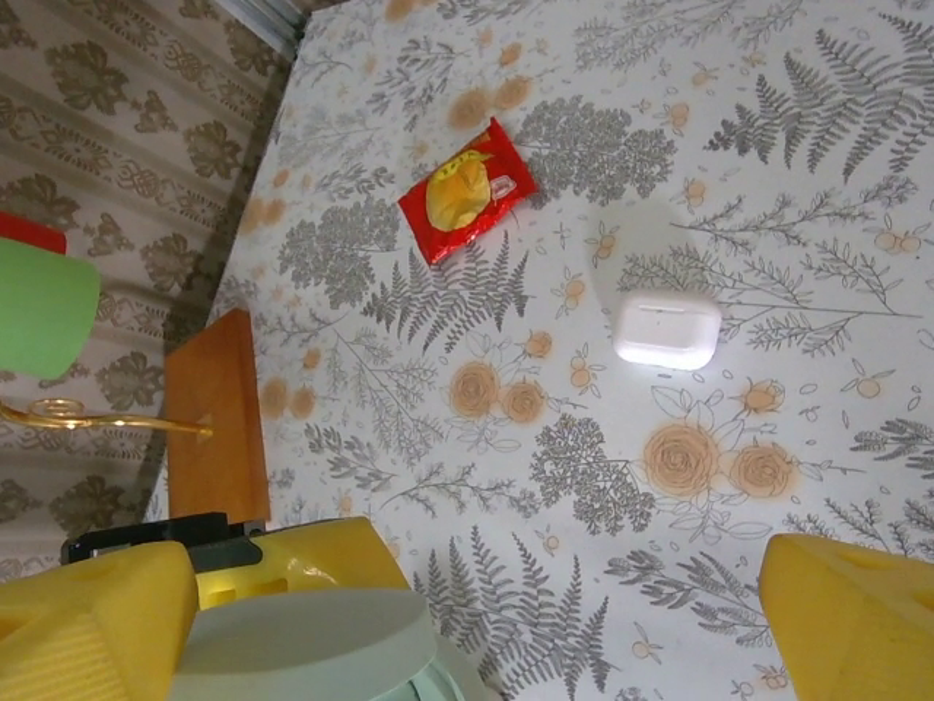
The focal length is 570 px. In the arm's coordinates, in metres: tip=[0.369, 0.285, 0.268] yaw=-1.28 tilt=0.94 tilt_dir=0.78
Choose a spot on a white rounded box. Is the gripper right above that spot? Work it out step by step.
White rounded box: at (666, 330)
Where the gripper would land: (739, 557)
Gap right in the picture ≈ -0.014 m
Gap up in the picture ≈ 0.120 m
Picture right, in the arm's axes = (cos(yaw), sin(yaw)) = (cos(-1.28), sin(-1.28)) = (0.287, -0.958)
Picture up, in the arm's axes = (-sin(yaw), cos(yaw)) = (0.958, 0.287)
Move = gap right · picture right + gap up · picture up = -0.014 · (0.287, -0.958) + 0.120 · (0.958, 0.287) = (0.111, 0.048) m
Target = tip + move = (0.369, 0.285) + (0.111, 0.048) = (0.480, 0.333) m
Length of the move = √(0.111² + 0.048²) = 0.121 m
Lined up (within 0.02 m)? 0.121 ≥ 0.02, so no
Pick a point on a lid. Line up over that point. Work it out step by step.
Lid: at (307, 643)
Where the gripper would land: (739, 557)
Gap right in the picture ≈ -0.024 m
Gap up in the picture ≈ -0.012 m
Picture right, in the arm's axes = (cos(yaw), sin(yaw)) = (cos(-1.28), sin(-1.28)) = (0.287, -0.958)
Picture up, in the arm's axes = (-sin(yaw), cos(yaw)) = (0.958, 0.287)
Move = gap right · picture right + gap up · picture up = -0.024 · (0.287, -0.958) + (-0.012) · (0.958, 0.287) = (-0.018, 0.020) m
Target = tip + move = (0.369, 0.285) + (-0.018, 0.020) = (0.351, 0.305) m
Length of the move = √((-0.018)² + 0.020²) = 0.027 m
Lined up to begin with (within 0.02 m)? 0.027 ≥ 0.02, so no
